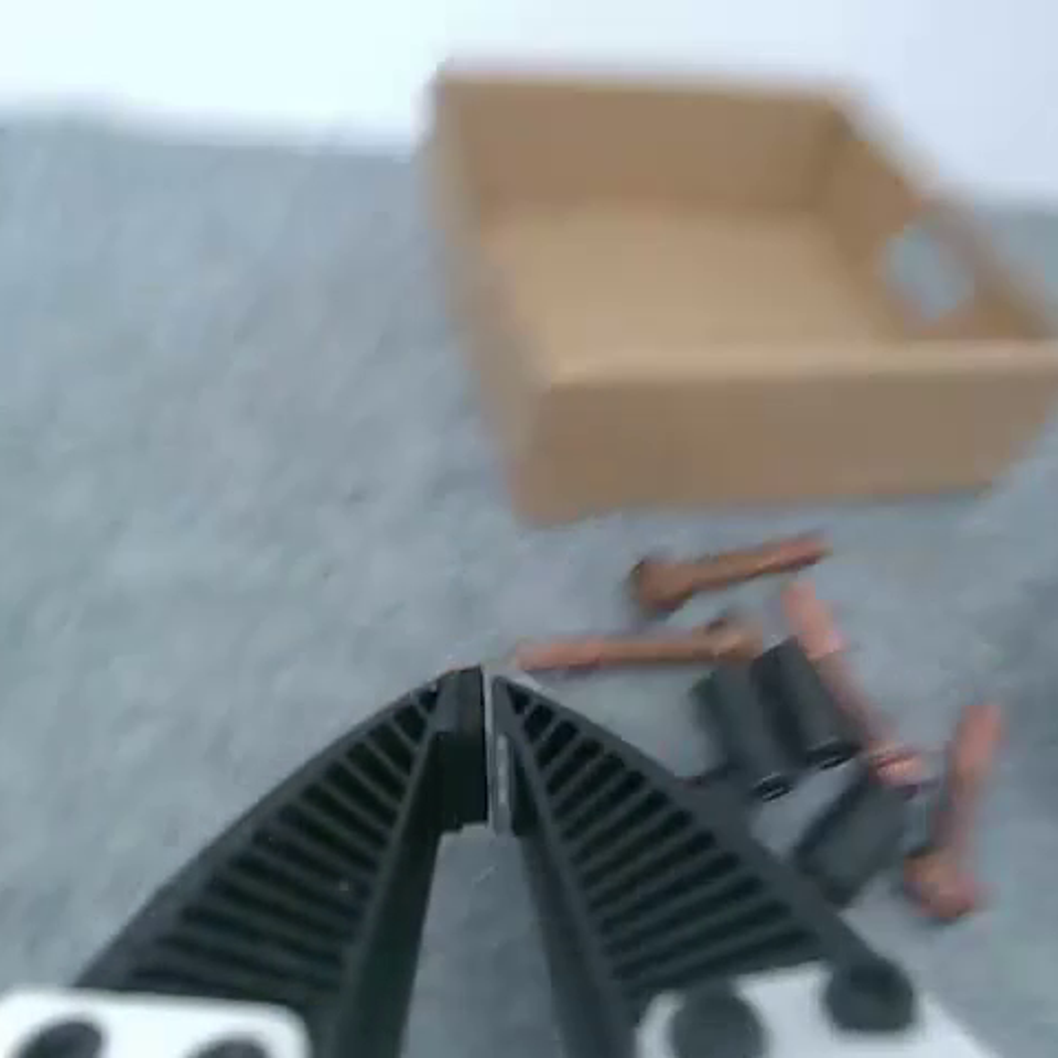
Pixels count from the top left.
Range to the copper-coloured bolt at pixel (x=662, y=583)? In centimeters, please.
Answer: Roughly 30.0 centimeters from the viewpoint.
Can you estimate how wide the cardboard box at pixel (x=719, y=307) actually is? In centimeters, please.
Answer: Something like 20.2 centimeters.
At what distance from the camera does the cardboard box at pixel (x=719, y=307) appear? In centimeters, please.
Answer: Roughly 42.4 centimeters.
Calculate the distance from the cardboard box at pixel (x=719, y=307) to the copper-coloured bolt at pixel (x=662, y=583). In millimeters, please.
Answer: That's roughly 170 millimeters.
